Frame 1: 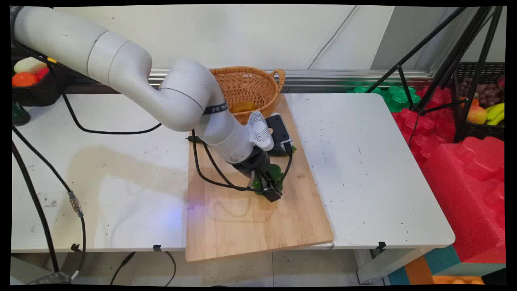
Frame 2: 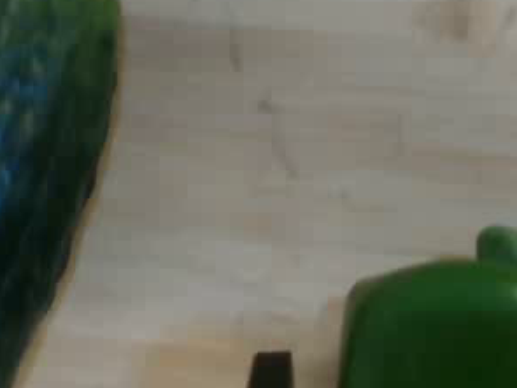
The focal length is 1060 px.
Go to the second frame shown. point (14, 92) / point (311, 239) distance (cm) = 7.1
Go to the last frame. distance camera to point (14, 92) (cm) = 21.2
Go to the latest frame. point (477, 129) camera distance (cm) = 23.6
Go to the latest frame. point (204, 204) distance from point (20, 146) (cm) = 4.7
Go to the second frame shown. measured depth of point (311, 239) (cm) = 23.6
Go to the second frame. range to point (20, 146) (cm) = 21.1
